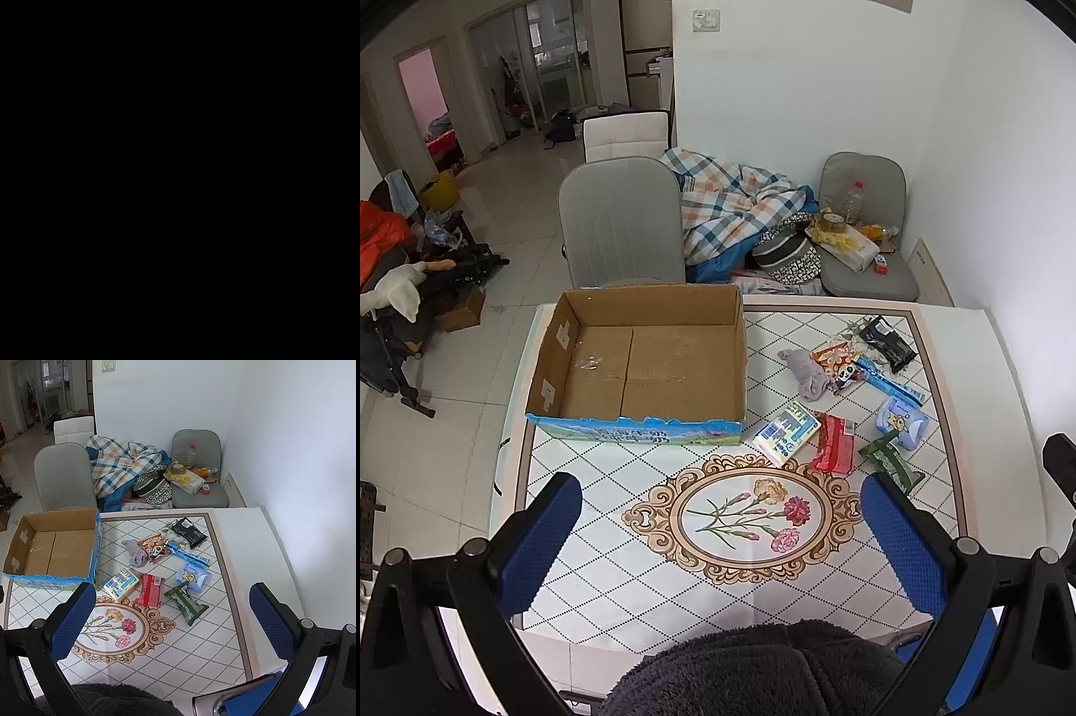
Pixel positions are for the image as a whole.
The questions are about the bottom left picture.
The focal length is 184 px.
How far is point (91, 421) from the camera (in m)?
1.110
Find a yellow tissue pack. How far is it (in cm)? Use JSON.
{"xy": [121, 584], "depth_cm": 47.9}
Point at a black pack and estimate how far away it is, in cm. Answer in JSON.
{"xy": [189, 532], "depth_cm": 64.4}
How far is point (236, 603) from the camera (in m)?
0.518
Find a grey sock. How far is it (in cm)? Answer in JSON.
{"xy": [136, 553], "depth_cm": 54.7}
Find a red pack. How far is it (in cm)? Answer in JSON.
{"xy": [149, 590], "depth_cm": 49.4}
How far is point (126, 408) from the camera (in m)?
0.975
